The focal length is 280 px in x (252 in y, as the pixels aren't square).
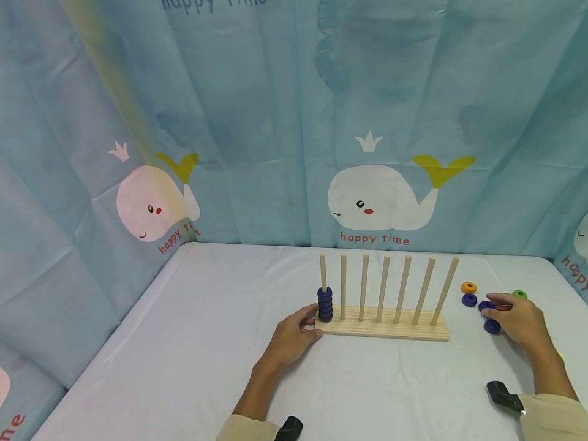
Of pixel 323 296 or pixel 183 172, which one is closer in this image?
pixel 323 296

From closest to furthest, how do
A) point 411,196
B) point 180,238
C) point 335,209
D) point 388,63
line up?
point 388,63 → point 411,196 → point 335,209 → point 180,238

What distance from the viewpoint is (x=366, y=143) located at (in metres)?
0.587

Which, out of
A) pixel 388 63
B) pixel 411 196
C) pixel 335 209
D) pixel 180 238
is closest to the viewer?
pixel 388 63

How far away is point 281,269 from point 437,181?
0.440 m

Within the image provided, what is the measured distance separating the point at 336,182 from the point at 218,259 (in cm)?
39.9

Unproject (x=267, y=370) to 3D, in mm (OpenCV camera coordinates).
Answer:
(-41, 261, 448)

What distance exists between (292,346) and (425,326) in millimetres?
279

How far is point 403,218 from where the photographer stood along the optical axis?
69.4 centimetres

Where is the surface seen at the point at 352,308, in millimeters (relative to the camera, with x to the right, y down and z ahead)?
(129, 213, 616)

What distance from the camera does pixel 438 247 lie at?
0.736 m

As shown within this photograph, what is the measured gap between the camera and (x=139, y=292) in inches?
27.69

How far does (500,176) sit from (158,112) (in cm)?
73.9

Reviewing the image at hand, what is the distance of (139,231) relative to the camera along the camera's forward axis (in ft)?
2.332

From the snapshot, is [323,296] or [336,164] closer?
[323,296]

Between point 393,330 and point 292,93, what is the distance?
560 millimetres

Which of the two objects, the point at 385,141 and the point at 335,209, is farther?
the point at 335,209

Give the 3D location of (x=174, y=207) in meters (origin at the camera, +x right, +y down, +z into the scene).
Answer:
(-0.335, -0.040, 0.815)

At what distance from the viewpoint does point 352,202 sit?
689mm

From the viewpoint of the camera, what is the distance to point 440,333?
0.556 m

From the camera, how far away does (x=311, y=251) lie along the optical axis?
0.808 m

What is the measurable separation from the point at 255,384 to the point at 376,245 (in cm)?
48.6

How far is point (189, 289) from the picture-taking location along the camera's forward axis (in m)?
0.700
